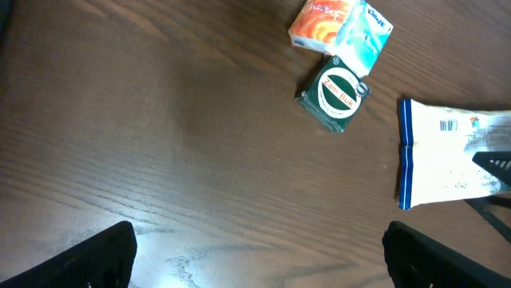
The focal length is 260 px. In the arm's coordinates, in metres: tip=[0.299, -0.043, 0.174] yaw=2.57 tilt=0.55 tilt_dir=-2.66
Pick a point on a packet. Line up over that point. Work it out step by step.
Packet: at (445, 133)
Where the gripper would land: (205, 179)
Gap right in the picture ≈ 0.314 m
Gap up in the picture ≈ 0.057 m
Picture right, in the arm's axes = (cos(yaw), sin(yaw)) = (cos(2.57), sin(2.57)) = (-0.841, 0.541)
Picture up, in the arm's axes = (-sin(yaw), cos(yaw)) = (-0.541, -0.841)
Move = gap right × picture right + gap up × picture up = 0.314 × (-0.841, 0.541) + 0.057 × (-0.541, -0.841) = (-0.295, 0.122) m
Target = tip + move = (0.299, -0.043) + (-0.295, 0.122) = (0.004, 0.079) m
Distance to move = √((-0.295)² + 0.122²) = 0.319 m
Lined up before moving (within 0.02 m)? 0.319 ≥ 0.02, so no
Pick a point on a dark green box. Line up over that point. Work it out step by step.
Dark green box: at (332, 99)
Where the gripper would land: (205, 179)
Gap right in the picture ≈ 0.133 m
Gap up in the picture ≈ 0.088 m
Picture right, in the arm's axes = (cos(yaw), sin(yaw)) = (cos(2.57), sin(2.57)) = (-0.841, 0.541)
Picture up, in the arm's axes = (-sin(yaw), cos(yaw)) = (-0.541, -0.841)
Move = gap right × picture right + gap up × picture up = 0.133 × (-0.841, 0.541) + 0.088 × (-0.541, -0.841) = (-0.159, -0.002) m
Target = tip + move = (0.299, -0.043) + (-0.159, -0.002) = (0.140, -0.045) m
Distance to move = √((-0.159)² + (-0.002)²) = 0.159 m
Lined up before moving (within 0.02 m)? 0.159 ≥ 0.02, so no
